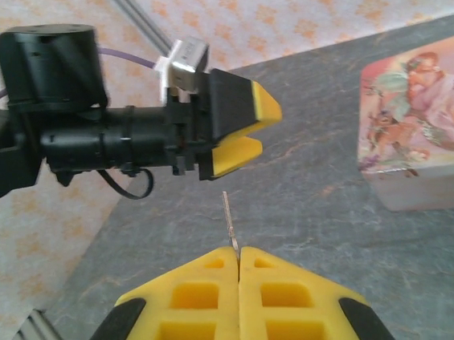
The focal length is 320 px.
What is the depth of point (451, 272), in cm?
29.6
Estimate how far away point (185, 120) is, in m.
0.252
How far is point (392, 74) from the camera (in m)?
0.379
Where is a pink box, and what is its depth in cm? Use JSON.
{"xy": [427, 131], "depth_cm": 30.6}
